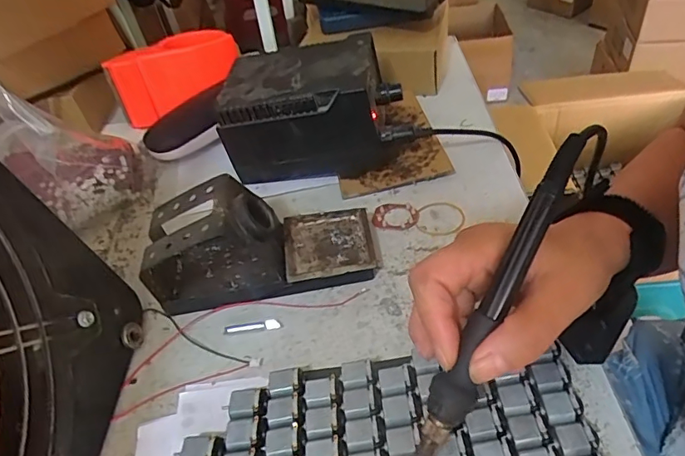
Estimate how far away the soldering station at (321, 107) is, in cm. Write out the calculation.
Endpoints: (217, 95), (402, 94)
Real size ≈ 17.8 cm
Size in the image = √((402 − 217)² + (95 − 94)²) = 185 px
Focal length ≈ 490 px
Depth = focal length × real size ÷ size in the image = 490 × 17.8 ÷ 185 = 47.1 cm
